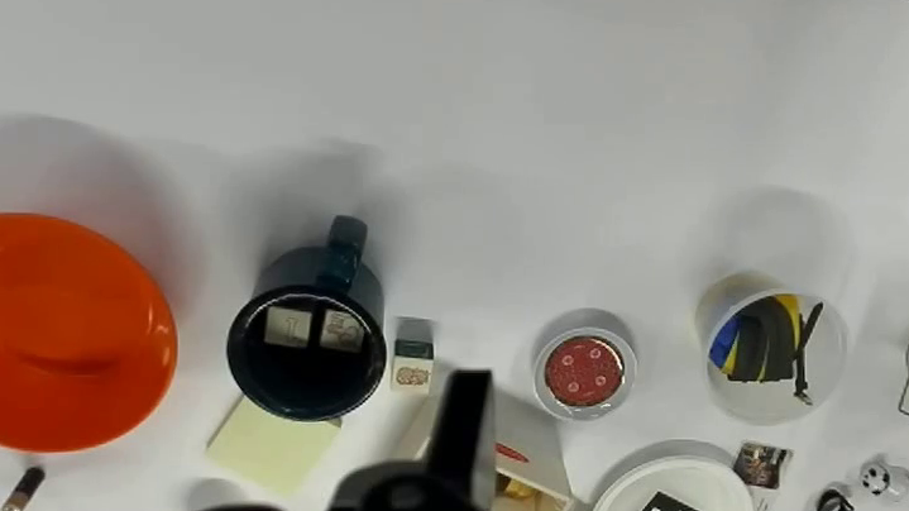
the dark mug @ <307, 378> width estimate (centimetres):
9.9
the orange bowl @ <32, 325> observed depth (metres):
0.668
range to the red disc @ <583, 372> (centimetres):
75.7
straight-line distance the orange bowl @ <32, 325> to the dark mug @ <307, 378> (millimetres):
203
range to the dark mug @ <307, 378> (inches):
26.2
